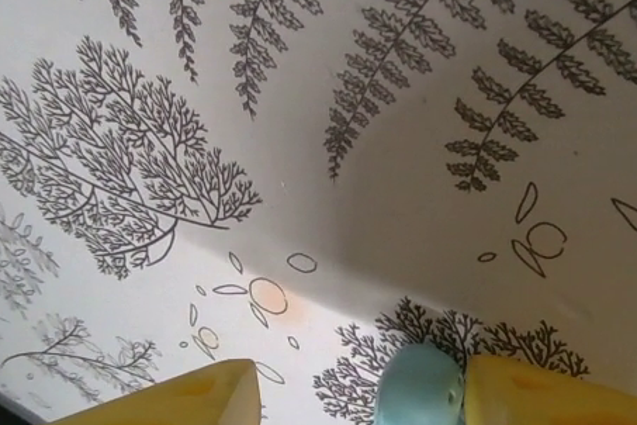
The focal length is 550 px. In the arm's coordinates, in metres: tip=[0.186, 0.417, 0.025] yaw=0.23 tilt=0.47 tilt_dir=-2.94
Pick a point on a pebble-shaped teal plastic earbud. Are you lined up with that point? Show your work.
Pebble-shaped teal plastic earbud: at (418, 420)
Going straight down, the gripper lands at: (388, 340)
Error right in the picture ≈ 0.010 m
Error up in the picture ≈ -0.007 m
Picture right, in the arm's axes = (cos(yaw), sin(yaw)) = (cos(0.23), sin(0.23)) = (0.974, 0.228)
Picture up, in the arm's axes = (-sin(yaw), cos(yaw)) = (-0.228, 0.974)
Move = error right * picture right + error up * picture up = 0.010 * (0.974, 0.228) + (-0.007) * (-0.228, 0.974) = (0.011, -0.005) m
Target = tip + move = (0.186, 0.417) + (0.011, -0.005) = (0.197, 0.412) m
Length of the move = sqrt(0.011^2 + (-0.005)^2) = 0.012 m
Lined up (within 0.02 m)? 0.012 < 0.02, so yes
